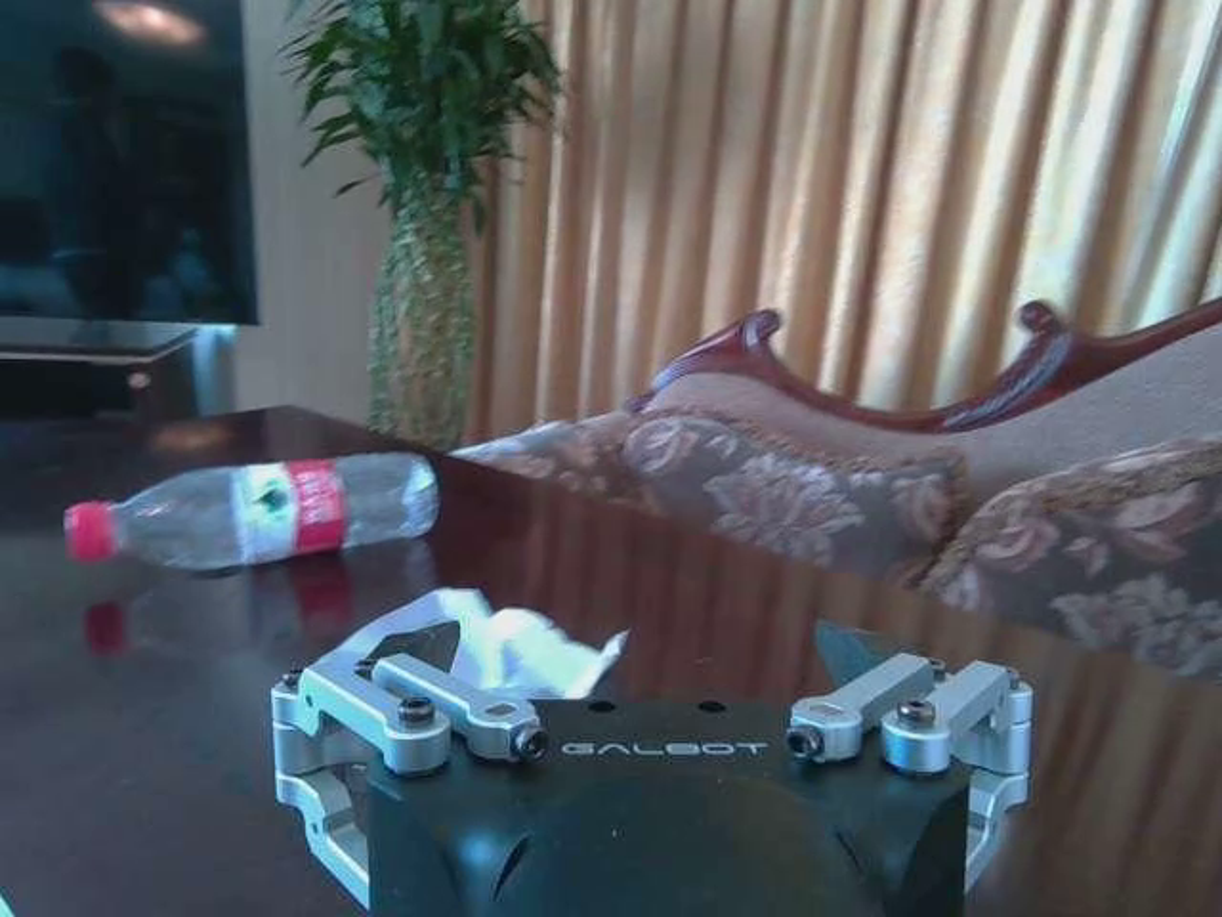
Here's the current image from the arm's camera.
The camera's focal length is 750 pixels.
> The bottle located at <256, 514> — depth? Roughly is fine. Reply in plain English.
The z-distance from the camera to the bottle located at <256, 514> is 45cm.
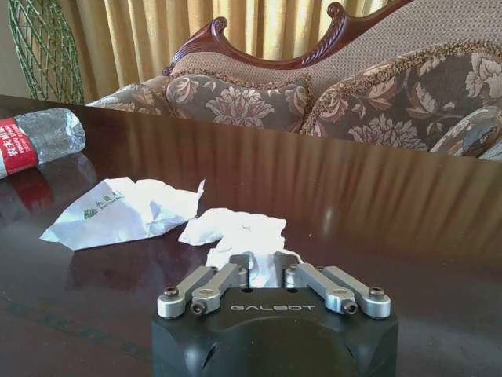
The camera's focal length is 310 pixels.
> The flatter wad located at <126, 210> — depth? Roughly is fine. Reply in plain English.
The z-distance from the camera to the flatter wad located at <126, 210> is 25cm.
